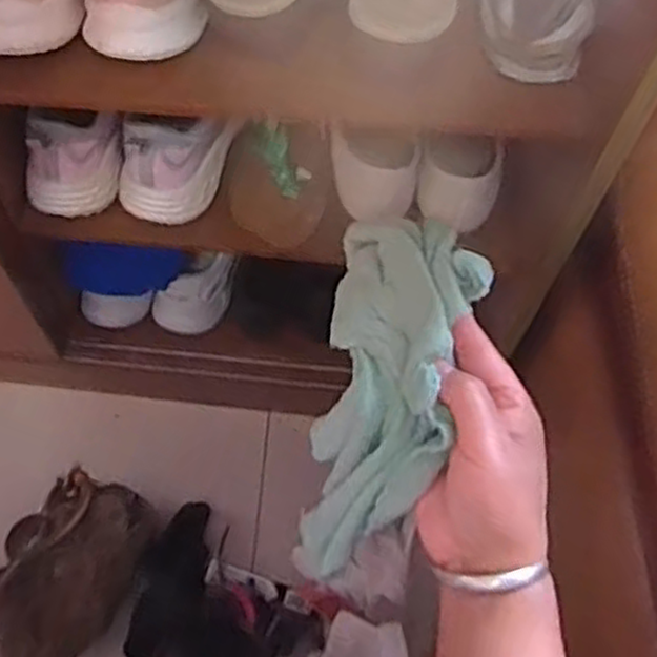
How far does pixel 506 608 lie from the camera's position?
425 millimetres

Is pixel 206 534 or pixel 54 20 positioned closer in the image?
pixel 54 20

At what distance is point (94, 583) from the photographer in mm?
835

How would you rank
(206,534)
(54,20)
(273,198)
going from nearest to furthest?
(54,20) → (273,198) → (206,534)

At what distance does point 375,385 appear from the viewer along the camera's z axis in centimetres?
46.7

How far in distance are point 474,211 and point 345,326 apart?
277 mm

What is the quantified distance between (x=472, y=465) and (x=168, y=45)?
344mm

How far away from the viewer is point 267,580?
886mm

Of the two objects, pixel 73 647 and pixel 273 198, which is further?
pixel 73 647

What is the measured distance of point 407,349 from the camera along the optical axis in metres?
0.462

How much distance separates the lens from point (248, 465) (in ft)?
3.238

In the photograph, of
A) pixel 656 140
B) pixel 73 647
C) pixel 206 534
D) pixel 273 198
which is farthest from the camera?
pixel 206 534

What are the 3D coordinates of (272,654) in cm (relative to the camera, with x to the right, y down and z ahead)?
(-6.2, 31.1, 82.2)

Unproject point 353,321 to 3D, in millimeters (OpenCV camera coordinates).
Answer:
(12, -7, 480)

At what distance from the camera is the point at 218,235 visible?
0.762m

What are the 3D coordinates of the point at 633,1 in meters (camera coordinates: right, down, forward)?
(0.194, -0.214, 0.508)

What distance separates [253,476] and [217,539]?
0.083 meters

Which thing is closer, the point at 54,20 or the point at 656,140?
the point at 54,20

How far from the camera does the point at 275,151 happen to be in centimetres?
76.2

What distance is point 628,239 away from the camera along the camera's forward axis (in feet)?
1.919

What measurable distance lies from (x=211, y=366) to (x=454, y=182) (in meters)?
0.391

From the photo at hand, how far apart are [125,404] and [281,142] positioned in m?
0.433

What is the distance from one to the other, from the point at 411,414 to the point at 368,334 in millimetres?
51
